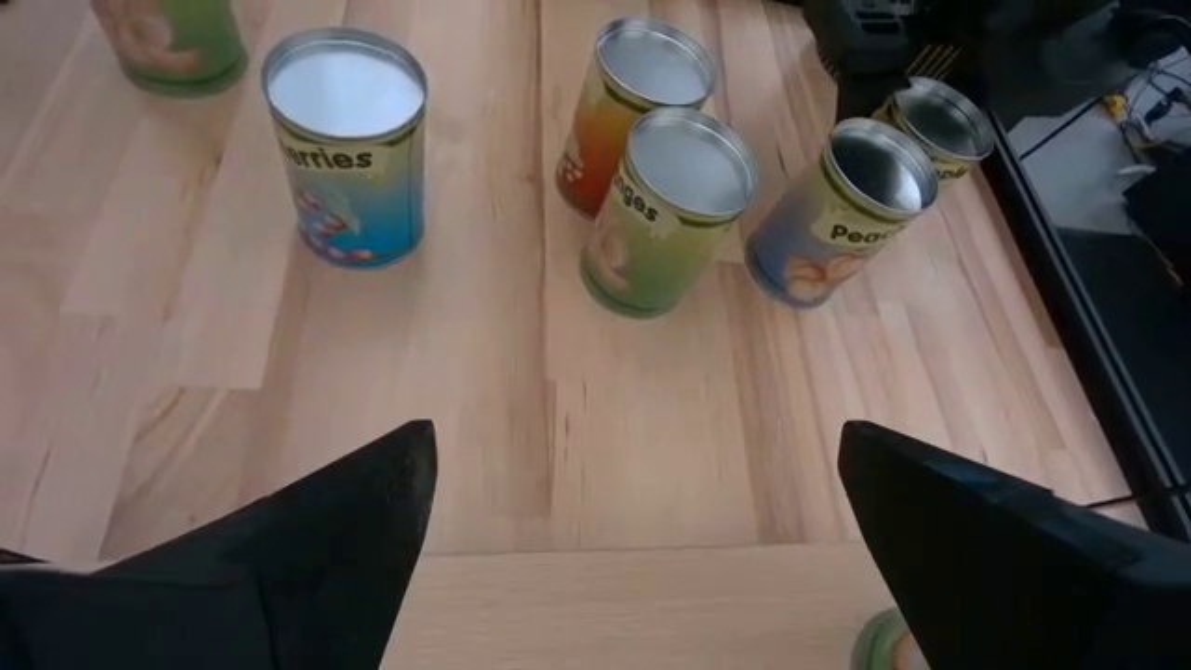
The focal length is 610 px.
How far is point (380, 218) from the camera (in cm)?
29.7
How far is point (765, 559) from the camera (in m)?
0.26
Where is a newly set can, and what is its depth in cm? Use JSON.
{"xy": [683, 183], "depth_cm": 28.6}
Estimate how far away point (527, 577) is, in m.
0.23
